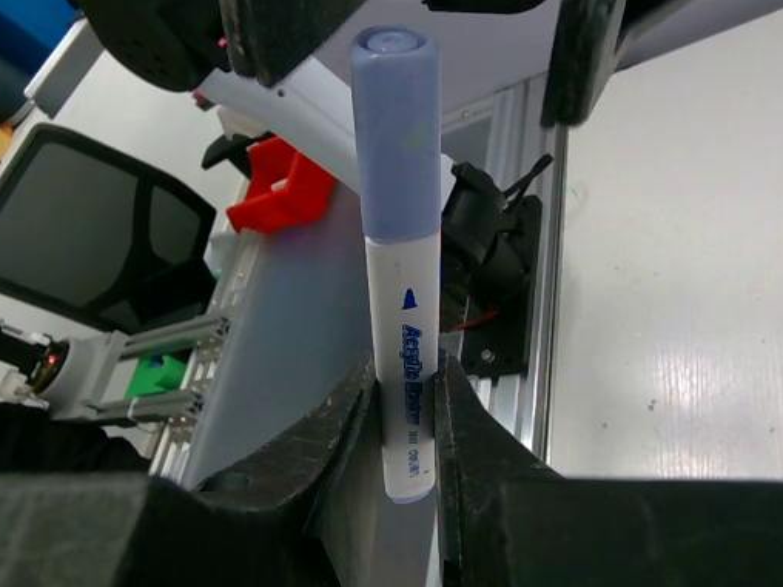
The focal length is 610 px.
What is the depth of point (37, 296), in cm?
126.4
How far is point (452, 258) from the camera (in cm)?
50.6
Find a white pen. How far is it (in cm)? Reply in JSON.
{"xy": [393, 62], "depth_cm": 7.7}
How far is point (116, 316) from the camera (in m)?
1.33
